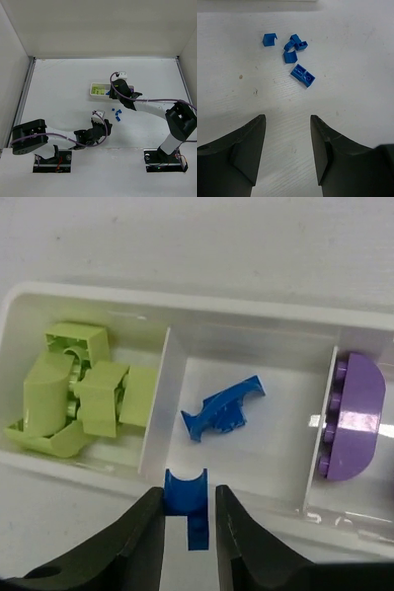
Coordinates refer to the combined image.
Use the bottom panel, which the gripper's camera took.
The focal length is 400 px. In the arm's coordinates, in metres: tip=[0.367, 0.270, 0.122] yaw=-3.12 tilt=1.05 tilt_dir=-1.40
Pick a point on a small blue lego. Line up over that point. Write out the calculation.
Small blue lego: at (187, 501)
Where the gripper would land: (189, 495)
Gap right in the image: about -0.001 m
Gap up in the image: about -0.002 m
Image right, in the arm's axes = (cos(yaw), sin(yaw)) = (cos(-3.12), sin(-3.12)) = (-1.000, -0.022)
Image up, in the arm's axes = (-sin(yaw), cos(yaw)) = (0.022, -1.000)
Move = gap right * image right + gap up * image up = -0.001 * (-1.000, -0.022) + (-0.002) * (0.022, -1.000) = (0.001, 0.002) m
New position = tip + move = (0.367, 0.270) + (0.001, 0.002) = (0.368, 0.272) m
Length of the move = sqrt(0.001^2 + 0.002^2) = 0.002 m
Lined up before moving (within 0.02 m)? 0.002 < 0.02, so yes
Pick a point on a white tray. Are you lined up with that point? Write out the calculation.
White tray: at (233, 319)
Where the gripper would land: (189, 495)
Gap right in the image: about 0.013 m
Gap up in the image: about 0.083 m
Image right, in the arm's axes = (cos(yaw), sin(yaw)) = (cos(-3.12), sin(-3.12)) = (-1.000, -0.022)
Image up, in the arm's axes = (-sin(yaw), cos(yaw)) = (0.022, -1.000)
Move = gap right * image right + gap up * image up = 0.013 * (-1.000, -0.022) + 0.083 * (0.022, -1.000) = (-0.011, -0.083) m
New position = tip + move = (0.367, 0.270) + (-0.011, -0.083) = (0.356, 0.187) m
Length of the move = sqrt((-0.011)^2 + (-0.083)^2) = 0.084 m
Lined up (within 0.02 m)? 0.084 >= 0.02, so no
